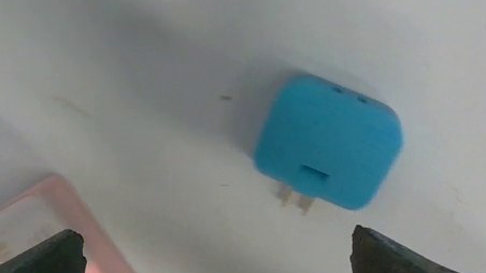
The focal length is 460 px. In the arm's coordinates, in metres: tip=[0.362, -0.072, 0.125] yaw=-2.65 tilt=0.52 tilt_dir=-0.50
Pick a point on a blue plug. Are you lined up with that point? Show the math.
Blue plug: at (330, 137)
Going straight down, the gripper lands at: (276, 137)
Gap right in the picture ≈ 0.026 m
Gap up in the picture ≈ 0.004 m
Picture right, in the arm's axes = (cos(yaw), sin(yaw)) = (cos(-2.65), sin(-2.65)) = (-0.882, -0.472)
Picture up, in the arm's axes = (-sin(yaw), cos(yaw)) = (0.472, -0.882)
Move = gap right · picture right + gap up · picture up = 0.026 · (-0.882, -0.472) + 0.004 · (0.472, -0.882) = (-0.021, -0.016) m
Target = tip + move = (0.362, -0.072) + (-0.021, -0.016) = (0.341, -0.088) m
Distance to move = √((-0.021)² + (-0.016)²) = 0.026 m
Lined up (within 0.02 m)? 0.026 ≥ 0.02, so no
